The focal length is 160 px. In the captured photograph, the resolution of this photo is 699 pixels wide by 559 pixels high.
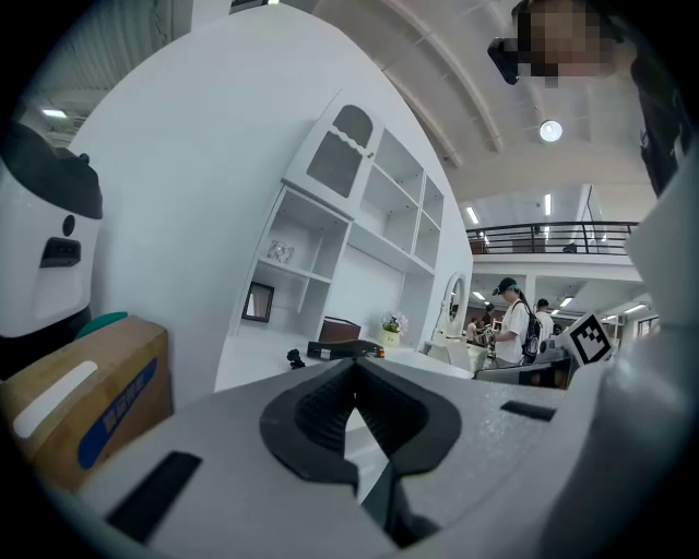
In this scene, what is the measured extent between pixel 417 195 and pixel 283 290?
3.089 feet

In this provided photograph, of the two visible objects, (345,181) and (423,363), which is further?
(423,363)

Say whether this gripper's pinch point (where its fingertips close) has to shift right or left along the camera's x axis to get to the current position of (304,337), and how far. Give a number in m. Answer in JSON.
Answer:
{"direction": "left", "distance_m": 0.199}

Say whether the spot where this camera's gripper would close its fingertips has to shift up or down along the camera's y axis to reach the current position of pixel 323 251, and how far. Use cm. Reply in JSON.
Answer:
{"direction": "up", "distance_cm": 17.4}

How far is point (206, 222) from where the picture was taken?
1.658ft

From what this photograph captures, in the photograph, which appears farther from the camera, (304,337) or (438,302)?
(438,302)

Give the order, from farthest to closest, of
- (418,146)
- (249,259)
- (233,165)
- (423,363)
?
1. (418,146)
2. (423,363)
3. (233,165)
4. (249,259)

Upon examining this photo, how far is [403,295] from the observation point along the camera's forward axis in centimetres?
117.5

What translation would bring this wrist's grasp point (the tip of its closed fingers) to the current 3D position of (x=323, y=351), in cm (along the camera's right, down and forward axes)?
(-9.0, 16.3, 35.9)

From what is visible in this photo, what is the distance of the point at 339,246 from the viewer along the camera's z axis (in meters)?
0.630

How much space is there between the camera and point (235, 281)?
1.907 ft

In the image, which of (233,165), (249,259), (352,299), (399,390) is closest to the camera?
(399,390)

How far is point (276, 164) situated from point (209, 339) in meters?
0.812

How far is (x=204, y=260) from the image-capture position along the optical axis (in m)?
0.511

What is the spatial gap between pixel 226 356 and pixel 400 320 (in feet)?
2.661

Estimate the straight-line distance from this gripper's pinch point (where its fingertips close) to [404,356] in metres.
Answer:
0.796

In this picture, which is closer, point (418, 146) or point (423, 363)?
point (423, 363)

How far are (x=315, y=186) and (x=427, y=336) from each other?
1599 mm

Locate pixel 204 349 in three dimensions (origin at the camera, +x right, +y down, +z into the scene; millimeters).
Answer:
(-591, 288, 507)

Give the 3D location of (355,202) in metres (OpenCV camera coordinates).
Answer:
(0.017, -0.302, 0.616)

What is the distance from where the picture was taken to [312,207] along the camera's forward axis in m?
0.571

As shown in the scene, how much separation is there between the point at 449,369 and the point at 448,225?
62.19 inches

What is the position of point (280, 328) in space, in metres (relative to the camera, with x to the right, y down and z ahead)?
(-0.301, 0.210, 0.655)

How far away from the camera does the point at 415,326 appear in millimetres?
1022

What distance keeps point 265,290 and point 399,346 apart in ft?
2.637

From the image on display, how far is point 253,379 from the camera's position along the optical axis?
27.5 centimetres

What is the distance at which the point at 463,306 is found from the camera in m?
2.007
